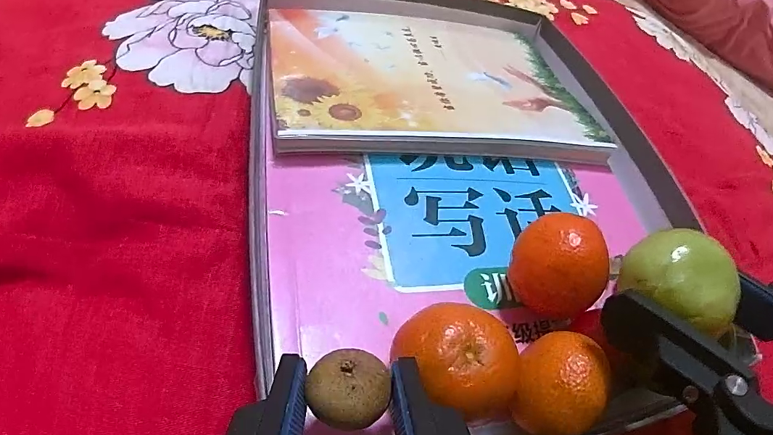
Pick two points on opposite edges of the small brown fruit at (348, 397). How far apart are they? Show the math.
Real size ≈ 2.2 cm
Opposite edges: (348, 348), (348, 431)
Size in pixels = 431 - 348 = 83 px
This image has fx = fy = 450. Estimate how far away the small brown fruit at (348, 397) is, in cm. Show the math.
Depth = focal length · real size / size in pixels = 450 · 2.2 / 83 = 11.9 cm
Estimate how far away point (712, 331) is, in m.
0.102
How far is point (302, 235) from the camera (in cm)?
18.2
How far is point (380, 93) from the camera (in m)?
0.229
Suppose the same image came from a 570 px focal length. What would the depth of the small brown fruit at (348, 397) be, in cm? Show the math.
Depth = focal length · real size / size in pixels = 570 · 2.2 / 83 = 15.1 cm
